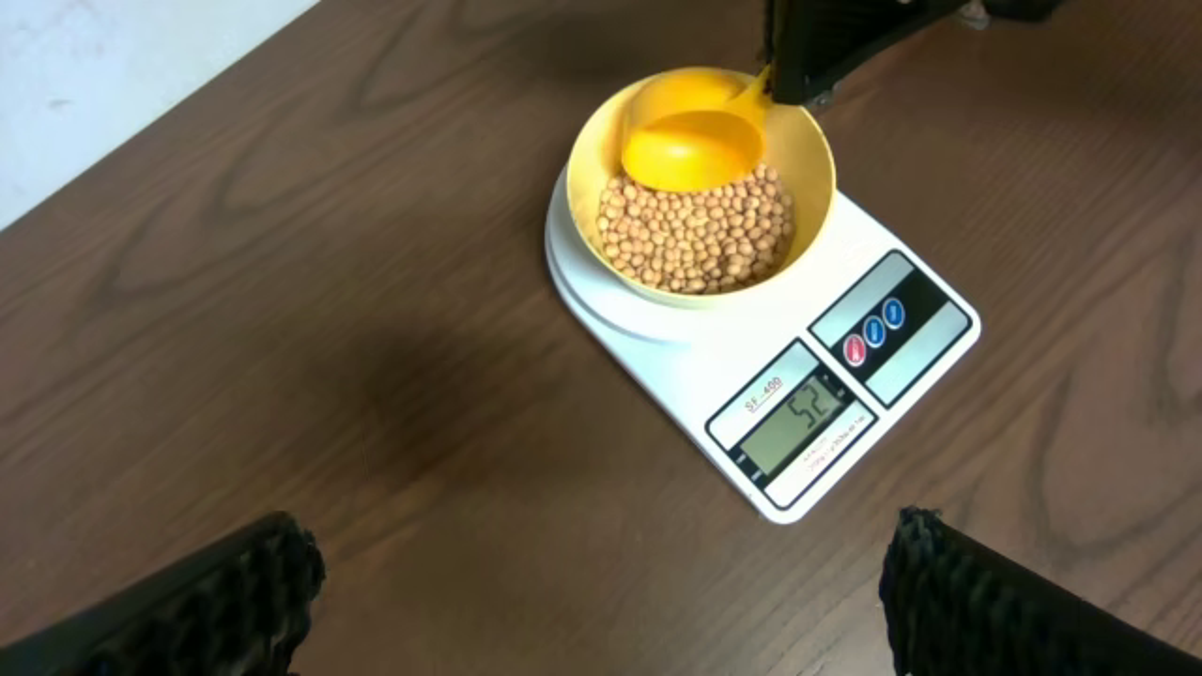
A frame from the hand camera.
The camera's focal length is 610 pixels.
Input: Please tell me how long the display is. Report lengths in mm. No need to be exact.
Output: 52 mm, roughly.
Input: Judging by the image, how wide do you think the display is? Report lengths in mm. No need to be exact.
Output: That'd be about 21 mm.
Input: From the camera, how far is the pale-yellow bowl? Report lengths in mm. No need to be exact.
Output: Roughly 289 mm.
